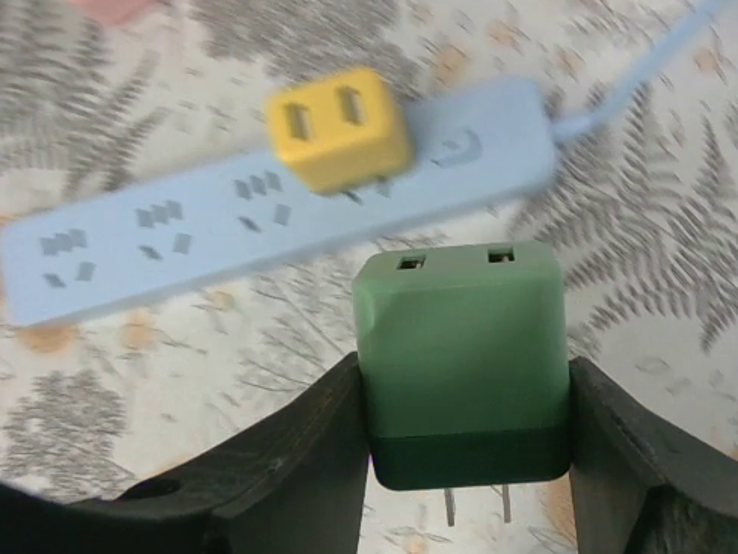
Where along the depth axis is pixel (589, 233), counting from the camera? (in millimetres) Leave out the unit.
262

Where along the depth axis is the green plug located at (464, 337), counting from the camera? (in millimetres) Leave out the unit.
120

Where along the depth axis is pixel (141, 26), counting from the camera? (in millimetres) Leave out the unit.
322

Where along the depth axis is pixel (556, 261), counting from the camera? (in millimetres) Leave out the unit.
119

